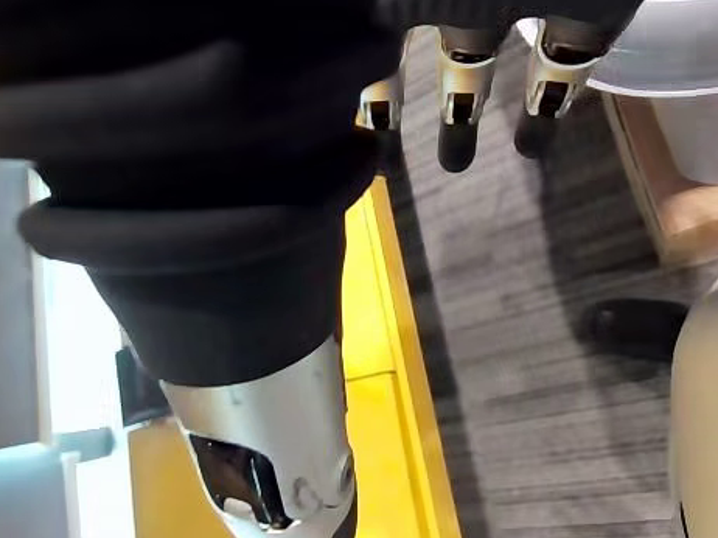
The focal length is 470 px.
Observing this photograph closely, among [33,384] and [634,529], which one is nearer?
[634,529]

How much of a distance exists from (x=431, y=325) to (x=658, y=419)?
1.010ft

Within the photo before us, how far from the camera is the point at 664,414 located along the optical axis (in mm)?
529

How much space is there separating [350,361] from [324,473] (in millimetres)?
442

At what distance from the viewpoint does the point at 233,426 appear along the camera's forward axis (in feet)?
0.218

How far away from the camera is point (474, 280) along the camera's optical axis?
675 mm

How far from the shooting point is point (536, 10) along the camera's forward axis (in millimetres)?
74

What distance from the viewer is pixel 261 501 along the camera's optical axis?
0.232 ft

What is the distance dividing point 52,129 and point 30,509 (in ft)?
3.614

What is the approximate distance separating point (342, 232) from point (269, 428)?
0.030 metres

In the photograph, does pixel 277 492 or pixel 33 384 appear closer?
pixel 277 492

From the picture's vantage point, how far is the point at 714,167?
1.183ft

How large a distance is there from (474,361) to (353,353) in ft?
0.744

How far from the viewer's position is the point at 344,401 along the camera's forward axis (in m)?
0.082

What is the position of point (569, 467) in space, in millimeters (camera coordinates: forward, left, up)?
(576, -264, -248)

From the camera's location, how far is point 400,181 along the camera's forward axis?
766mm

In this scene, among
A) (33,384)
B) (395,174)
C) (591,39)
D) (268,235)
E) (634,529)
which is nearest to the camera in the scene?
(268,235)

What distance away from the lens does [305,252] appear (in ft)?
0.189

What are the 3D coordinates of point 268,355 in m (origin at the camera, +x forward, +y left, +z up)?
(0.063, 0.012, -0.011)

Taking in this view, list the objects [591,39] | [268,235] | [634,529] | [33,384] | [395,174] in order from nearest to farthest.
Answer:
[268,235], [591,39], [634,529], [395,174], [33,384]

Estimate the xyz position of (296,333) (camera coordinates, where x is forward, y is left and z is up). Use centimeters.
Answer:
(6.3, 0.8, -0.9)

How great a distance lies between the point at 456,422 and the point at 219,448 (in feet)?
2.110

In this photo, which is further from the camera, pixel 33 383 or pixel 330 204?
pixel 33 383
